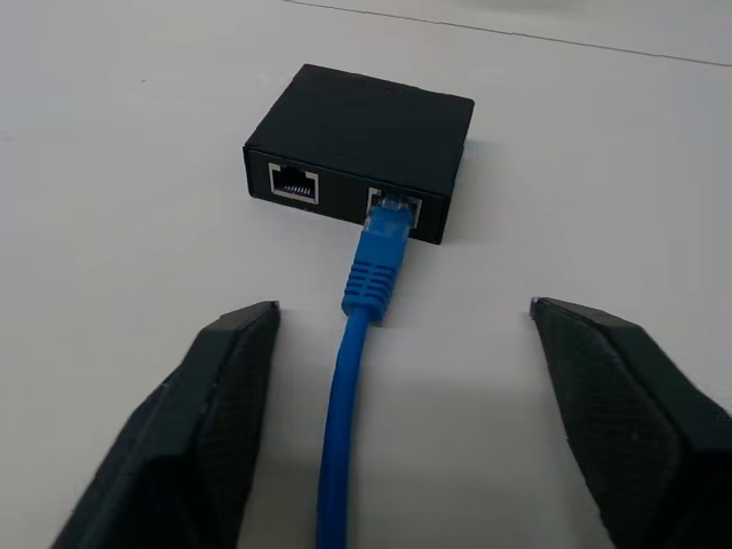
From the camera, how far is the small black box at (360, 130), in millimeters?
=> 126 mm
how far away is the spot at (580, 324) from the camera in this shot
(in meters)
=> 0.080 m
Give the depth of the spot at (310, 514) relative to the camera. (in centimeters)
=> 8.5 cm
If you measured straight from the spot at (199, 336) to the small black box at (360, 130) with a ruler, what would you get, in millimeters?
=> 76 mm
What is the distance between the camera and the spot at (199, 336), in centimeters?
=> 7.5 cm
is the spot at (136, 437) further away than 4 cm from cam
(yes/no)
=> Yes
